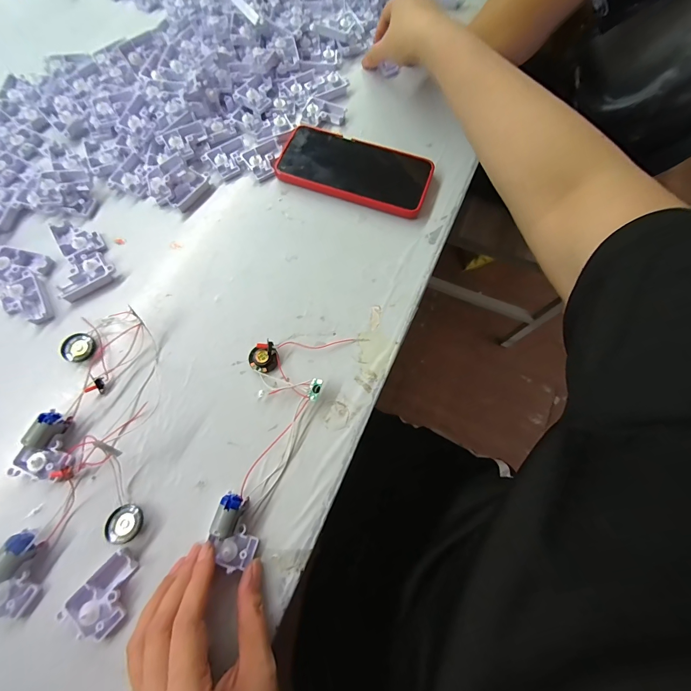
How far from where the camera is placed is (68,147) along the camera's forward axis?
370mm

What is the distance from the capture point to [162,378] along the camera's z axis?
295 millimetres

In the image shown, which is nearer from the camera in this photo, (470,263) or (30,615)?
(30,615)

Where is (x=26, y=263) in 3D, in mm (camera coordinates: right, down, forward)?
(-308, -79, 322)

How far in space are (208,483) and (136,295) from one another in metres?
0.19

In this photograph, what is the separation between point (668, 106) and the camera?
0.46m

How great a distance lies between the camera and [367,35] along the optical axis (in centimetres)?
44.8

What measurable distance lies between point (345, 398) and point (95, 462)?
20.7 cm

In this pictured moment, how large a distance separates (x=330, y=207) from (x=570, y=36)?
20.65 inches

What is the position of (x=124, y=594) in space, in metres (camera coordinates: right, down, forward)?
(-0.158, 0.178, 0.238)

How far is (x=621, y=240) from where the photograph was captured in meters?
0.21

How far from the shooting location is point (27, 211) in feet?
1.14

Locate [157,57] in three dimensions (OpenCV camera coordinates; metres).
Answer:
(-0.230, -0.352, 0.408)

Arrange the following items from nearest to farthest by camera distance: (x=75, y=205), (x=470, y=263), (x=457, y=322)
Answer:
(x=75, y=205) < (x=457, y=322) < (x=470, y=263)

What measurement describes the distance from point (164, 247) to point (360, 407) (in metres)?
0.26

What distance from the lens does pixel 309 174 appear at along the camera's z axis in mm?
365

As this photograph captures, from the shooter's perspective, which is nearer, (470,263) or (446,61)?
(446,61)

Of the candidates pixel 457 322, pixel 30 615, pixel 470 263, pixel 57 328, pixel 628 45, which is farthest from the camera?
pixel 470 263

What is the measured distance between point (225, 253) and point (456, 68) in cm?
28.4

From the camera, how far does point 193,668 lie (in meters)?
0.19

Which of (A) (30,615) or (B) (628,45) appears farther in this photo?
(B) (628,45)

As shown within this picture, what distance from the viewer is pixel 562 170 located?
264mm

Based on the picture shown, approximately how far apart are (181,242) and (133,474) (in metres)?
0.22
